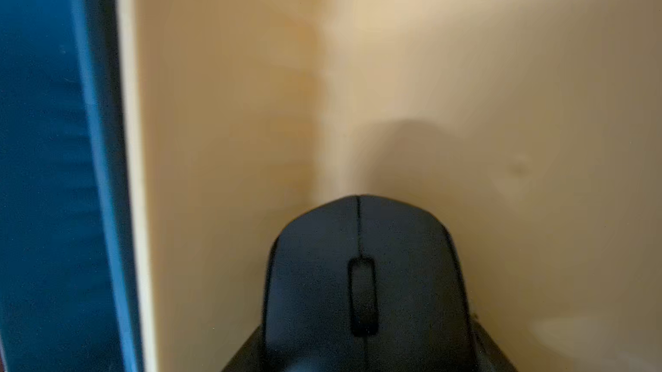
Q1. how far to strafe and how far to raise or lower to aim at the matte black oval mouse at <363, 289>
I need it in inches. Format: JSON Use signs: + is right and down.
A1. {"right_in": 0.0, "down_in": -1.2}

